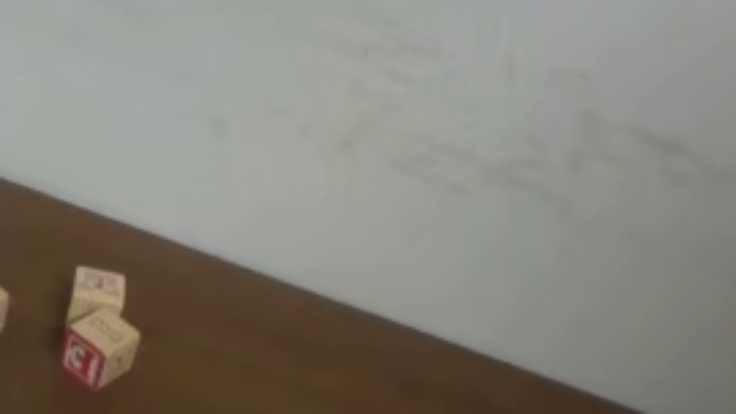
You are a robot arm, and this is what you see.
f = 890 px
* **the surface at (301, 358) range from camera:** 590 mm.
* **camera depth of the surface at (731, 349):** 671 mm.
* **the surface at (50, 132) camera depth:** 614 mm.
